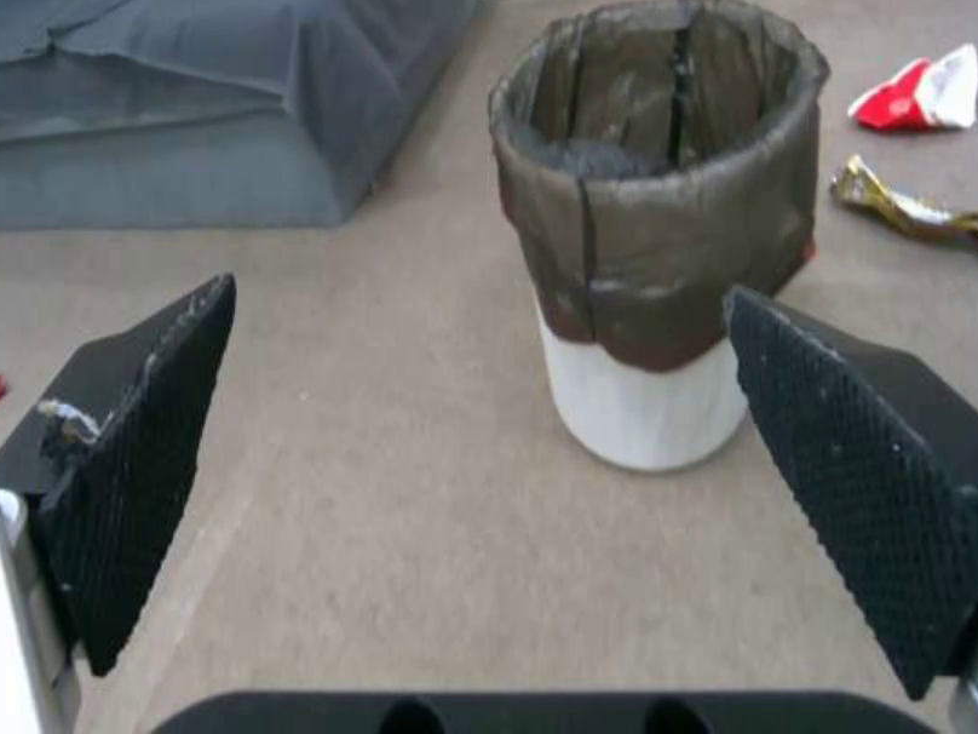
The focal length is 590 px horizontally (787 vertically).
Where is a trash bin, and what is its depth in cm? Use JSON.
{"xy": [656, 124], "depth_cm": 60.0}
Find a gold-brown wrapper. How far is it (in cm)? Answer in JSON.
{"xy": [858, 187], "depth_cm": 69.9}
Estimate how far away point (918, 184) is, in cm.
70.1
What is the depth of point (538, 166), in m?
0.440
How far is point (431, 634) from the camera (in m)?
0.513
